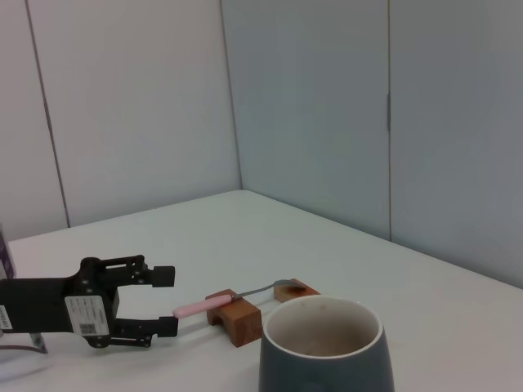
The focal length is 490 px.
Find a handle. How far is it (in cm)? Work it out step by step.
Position in the image: (200, 306)
Edge pixels: (173, 315), (232, 297)
Size in pixels = √((232 − 173)² + (315 − 297)²) = 62 px
Physical size ≈ 5.9 cm
Distance from the camera = focal length × physical size ÷ size in pixels = 490 × 5.9 ÷ 62 = 46.6 cm
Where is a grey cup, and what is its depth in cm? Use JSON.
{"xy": [324, 343], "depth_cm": 33.7}
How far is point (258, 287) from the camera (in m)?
0.586
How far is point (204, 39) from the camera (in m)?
0.922
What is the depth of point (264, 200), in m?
0.934
